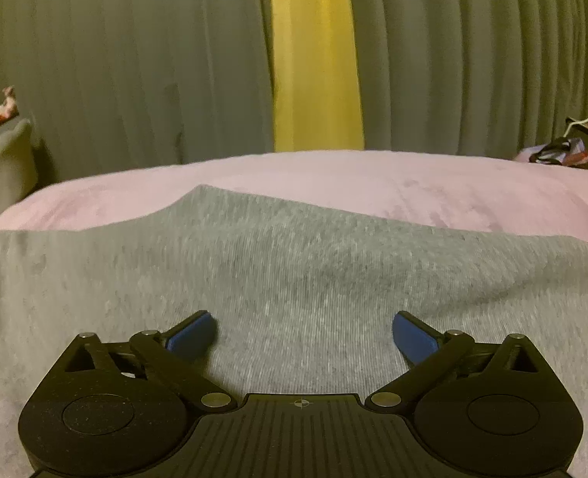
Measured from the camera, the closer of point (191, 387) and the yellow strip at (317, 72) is point (191, 387).
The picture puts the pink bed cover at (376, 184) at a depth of 28.3 centimeters.
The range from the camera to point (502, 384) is 5.5 centimeters.
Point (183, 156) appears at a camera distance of 104.8 centimeters.
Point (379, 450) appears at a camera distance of 4.4 centimeters.
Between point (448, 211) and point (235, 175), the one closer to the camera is point (448, 211).
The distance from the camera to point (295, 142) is 101.6 centimeters.
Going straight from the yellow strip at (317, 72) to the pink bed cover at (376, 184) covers 78.3 centimeters.
